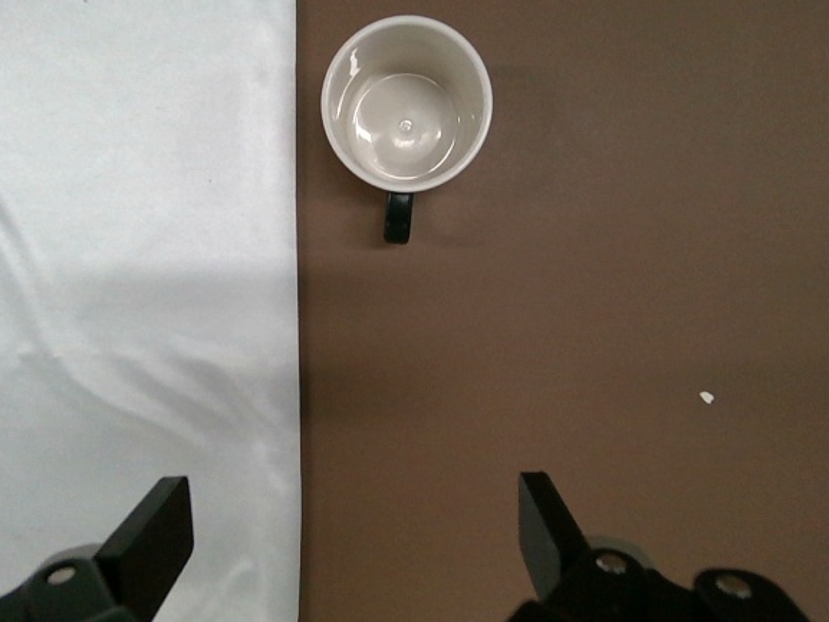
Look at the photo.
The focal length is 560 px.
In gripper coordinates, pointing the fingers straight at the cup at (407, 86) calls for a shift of 2.3 centimeters to the right and 16.6 centimeters up.
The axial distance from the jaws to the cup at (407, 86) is 24.1 centimeters.
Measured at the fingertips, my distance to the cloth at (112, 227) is 32.2 centimeters.
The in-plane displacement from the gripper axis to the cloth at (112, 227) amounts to 19.0 centimeters to the left and 6.9 centimeters up.
